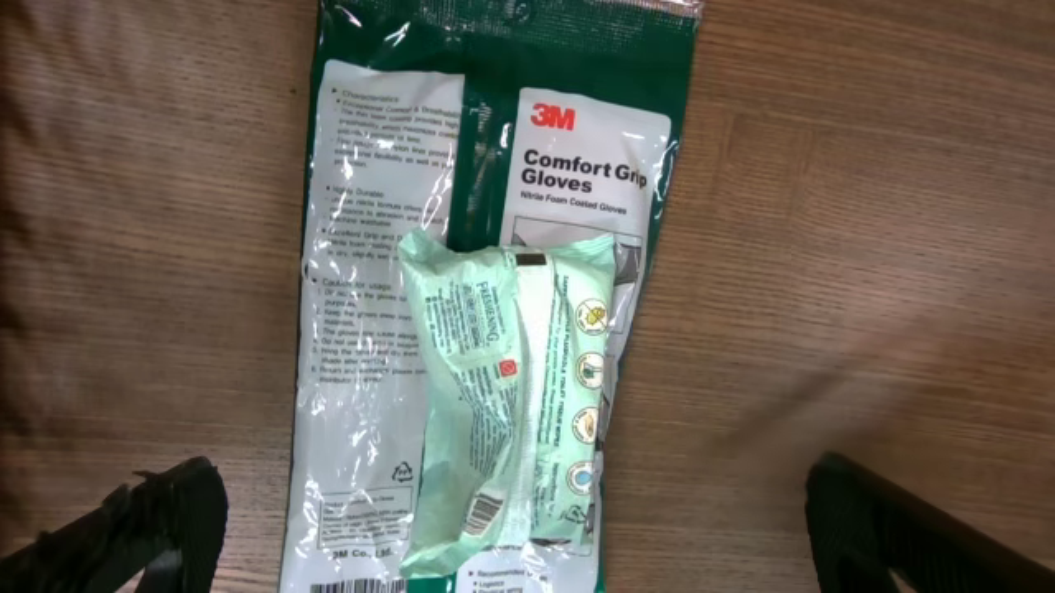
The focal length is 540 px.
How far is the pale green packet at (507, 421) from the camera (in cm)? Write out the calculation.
Physical size ≈ 10.6 cm
Opposite edges: (506, 247), (508, 543)
Size in pixels = √((508 − 506)² + (543 − 247)²) = 296 px
Depth = focal length × physical size / size in pixels = 540 × 10.6 / 296 = 19.3 cm
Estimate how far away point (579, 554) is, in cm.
22.4
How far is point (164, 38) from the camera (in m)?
0.194
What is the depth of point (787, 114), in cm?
22.6
